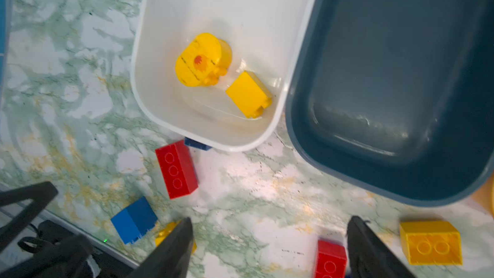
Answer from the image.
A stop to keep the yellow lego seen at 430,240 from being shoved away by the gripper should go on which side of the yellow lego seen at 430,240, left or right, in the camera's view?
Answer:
right
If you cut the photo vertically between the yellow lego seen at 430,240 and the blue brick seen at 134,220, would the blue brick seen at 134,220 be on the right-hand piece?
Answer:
no
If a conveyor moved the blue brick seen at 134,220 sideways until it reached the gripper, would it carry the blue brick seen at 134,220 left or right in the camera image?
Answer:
right
